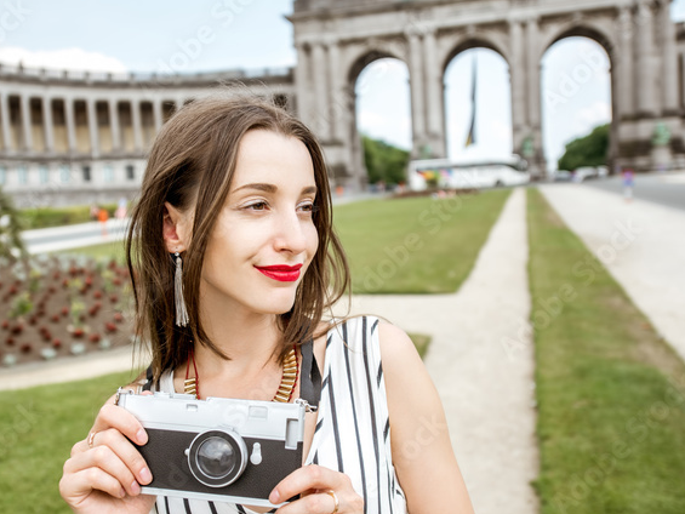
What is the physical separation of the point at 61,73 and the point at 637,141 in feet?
195

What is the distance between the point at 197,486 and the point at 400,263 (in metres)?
15.4

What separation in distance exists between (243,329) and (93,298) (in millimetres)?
11444

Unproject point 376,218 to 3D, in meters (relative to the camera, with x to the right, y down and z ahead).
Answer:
(1.51, -1.77, 31.39)

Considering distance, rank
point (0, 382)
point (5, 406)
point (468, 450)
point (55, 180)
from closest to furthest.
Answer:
point (468, 450), point (5, 406), point (0, 382), point (55, 180)

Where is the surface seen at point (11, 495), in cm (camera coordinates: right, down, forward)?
(-271, 195, 518)

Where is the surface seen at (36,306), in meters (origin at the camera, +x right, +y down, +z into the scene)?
(-5.53, 0.89, 11.58)

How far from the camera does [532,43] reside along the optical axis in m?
70.2

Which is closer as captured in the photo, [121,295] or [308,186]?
[308,186]

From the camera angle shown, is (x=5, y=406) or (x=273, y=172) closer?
(x=273, y=172)

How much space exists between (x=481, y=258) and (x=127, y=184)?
6441 cm

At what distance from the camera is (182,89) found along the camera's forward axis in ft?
250

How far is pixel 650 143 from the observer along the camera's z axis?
6774 centimetres

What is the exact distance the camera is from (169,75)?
255 ft

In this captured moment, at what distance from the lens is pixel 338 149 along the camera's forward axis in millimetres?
72864

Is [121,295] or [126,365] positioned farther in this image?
[121,295]

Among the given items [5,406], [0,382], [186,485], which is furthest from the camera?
[0,382]

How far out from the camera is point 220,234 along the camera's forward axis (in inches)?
70.7

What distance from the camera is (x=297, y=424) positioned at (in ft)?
4.52

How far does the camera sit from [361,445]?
1814 mm

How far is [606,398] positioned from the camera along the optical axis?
22.6 ft

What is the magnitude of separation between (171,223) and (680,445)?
524cm

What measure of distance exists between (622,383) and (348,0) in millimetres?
72694
